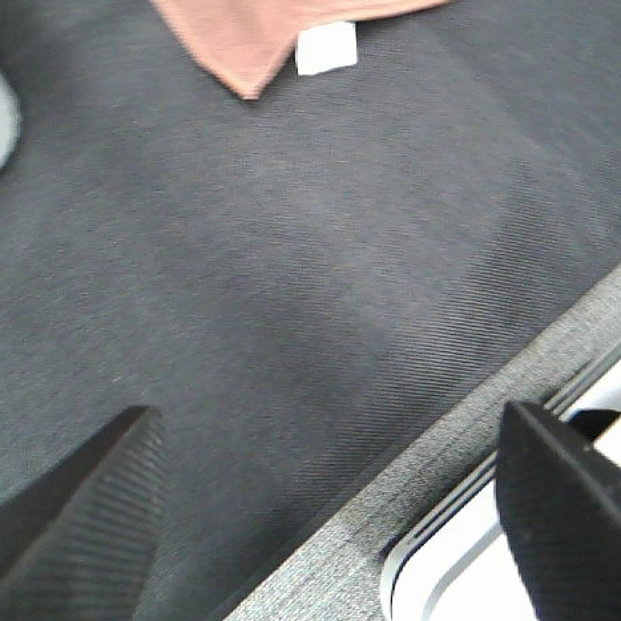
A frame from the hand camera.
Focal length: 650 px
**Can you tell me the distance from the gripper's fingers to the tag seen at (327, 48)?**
29.5 centimetres

